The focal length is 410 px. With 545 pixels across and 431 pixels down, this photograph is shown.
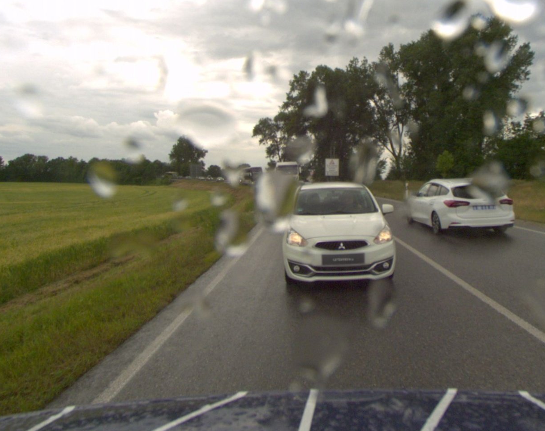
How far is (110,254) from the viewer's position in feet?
43.7

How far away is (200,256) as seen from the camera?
9.65 metres

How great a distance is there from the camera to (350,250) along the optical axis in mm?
5926

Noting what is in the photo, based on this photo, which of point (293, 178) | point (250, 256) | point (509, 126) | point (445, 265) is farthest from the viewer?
point (509, 126)

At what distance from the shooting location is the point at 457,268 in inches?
277

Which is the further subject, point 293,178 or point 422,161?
point 422,161

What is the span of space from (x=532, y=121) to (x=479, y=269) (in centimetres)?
6393

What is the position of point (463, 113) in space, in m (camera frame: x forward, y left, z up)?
(65.58, -32.98, 17.41)

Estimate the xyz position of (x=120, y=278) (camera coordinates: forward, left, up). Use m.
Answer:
(9.14, 3.13, -1.29)

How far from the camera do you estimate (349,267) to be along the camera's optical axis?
5.77m

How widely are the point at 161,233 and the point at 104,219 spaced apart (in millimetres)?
7601

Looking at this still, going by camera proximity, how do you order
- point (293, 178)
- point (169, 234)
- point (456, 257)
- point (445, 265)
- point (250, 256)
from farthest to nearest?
point (293, 178), point (169, 234), point (250, 256), point (456, 257), point (445, 265)

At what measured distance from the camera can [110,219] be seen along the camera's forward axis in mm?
23576

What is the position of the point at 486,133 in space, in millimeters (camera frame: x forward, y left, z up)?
(66478, -37483, 14288)

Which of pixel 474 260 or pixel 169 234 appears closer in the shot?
pixel 474 260

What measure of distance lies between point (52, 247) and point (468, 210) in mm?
12140

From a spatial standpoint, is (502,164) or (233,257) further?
(502,164)

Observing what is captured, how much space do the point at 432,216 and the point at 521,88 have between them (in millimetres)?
74149

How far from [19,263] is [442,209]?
10.5 m

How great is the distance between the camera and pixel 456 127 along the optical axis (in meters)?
64.9

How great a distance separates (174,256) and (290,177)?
36005mm

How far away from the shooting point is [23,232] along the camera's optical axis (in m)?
18.1

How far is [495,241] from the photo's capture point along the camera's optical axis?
7800mm
